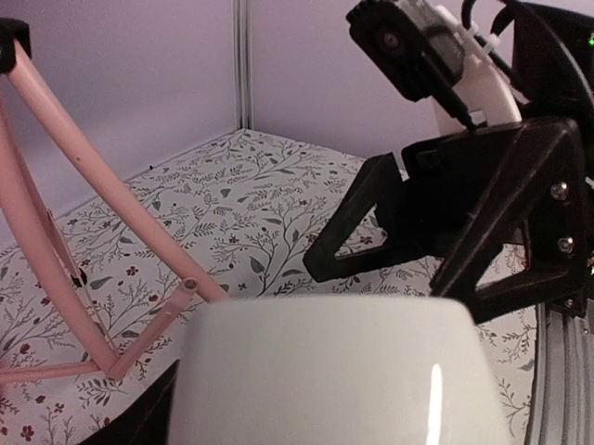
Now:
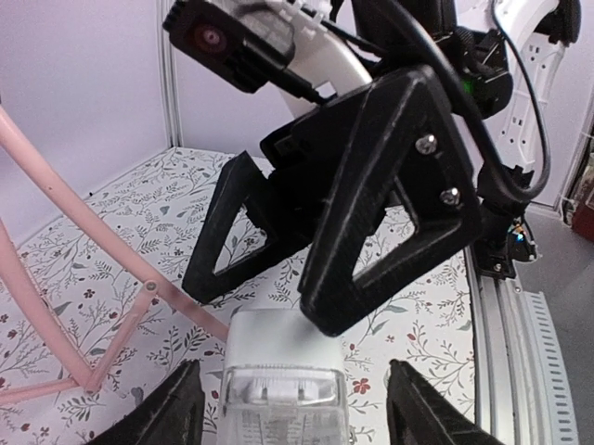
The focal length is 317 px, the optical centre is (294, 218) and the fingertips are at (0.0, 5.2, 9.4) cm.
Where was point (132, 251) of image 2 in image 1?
[184, 232]
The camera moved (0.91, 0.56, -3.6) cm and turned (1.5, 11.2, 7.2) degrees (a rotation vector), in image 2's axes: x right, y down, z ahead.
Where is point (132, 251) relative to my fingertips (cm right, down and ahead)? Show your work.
In image 1: (184, 232)
Lens distortion: too large to triangulate
Depth ~ 17.8 cm
Right of the camera ~ -10.0 cm
Down from the camera ~ 2.1 cm
From the fingertips = (right, down, depth) - fingertips = (-10.0, 2.1, 17.8) - (0.0, 5.2, 9.4) = (-10.0, -3.1, 8.4) cm
Between the fingers? no
